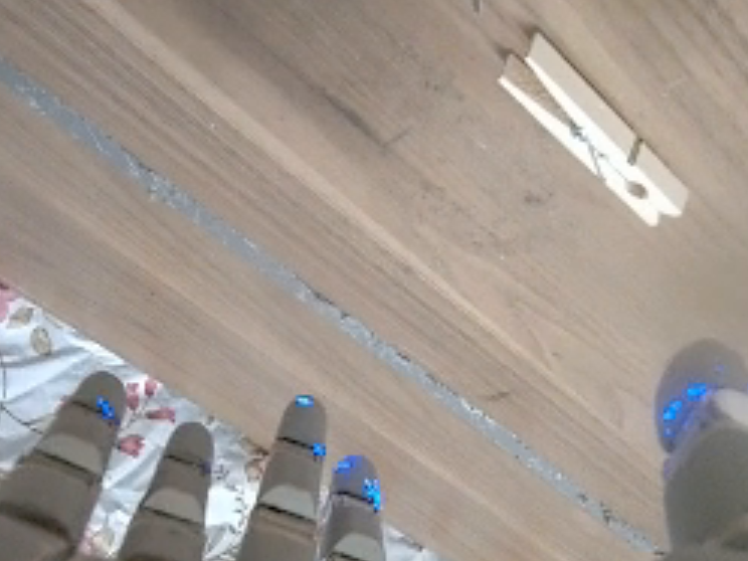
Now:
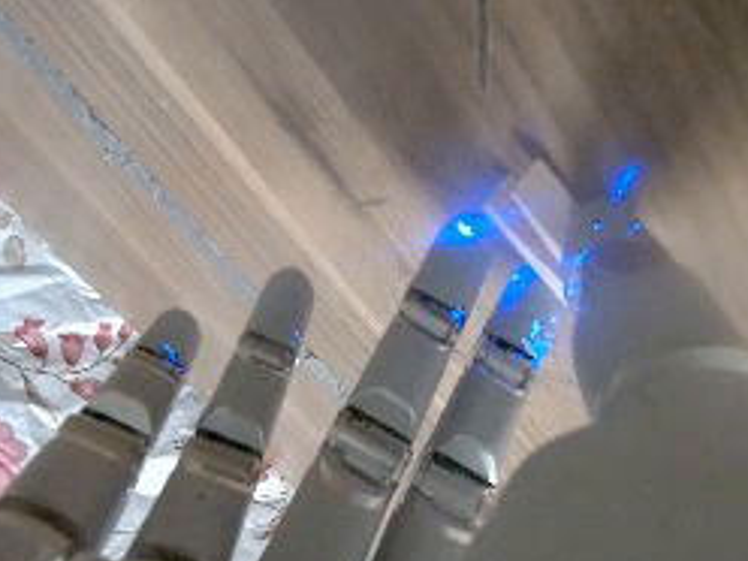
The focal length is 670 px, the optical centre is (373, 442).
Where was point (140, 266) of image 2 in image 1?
[170, 301]
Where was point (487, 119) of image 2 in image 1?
[481, 33]
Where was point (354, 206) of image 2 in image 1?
[381, 148]
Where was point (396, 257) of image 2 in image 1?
[419, 179]
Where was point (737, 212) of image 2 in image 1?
[660, 30]
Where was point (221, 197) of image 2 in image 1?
[260, 192]
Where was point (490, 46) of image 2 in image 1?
out of view
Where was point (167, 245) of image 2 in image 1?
[202, 267]
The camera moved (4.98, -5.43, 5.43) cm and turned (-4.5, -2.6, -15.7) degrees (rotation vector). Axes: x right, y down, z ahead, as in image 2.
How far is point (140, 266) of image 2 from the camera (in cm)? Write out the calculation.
Match in image 1: (170, 301)
Lens distortion: small, but non-square pixels can throw off triangulation
Depth by eye ≈ 36.8 cm
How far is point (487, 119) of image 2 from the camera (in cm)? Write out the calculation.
Match in image 1: (481, 33)
Lens distortion: small, but non-square pixels can throw off triangulation
Depth by eye ≈ 13.5 cm
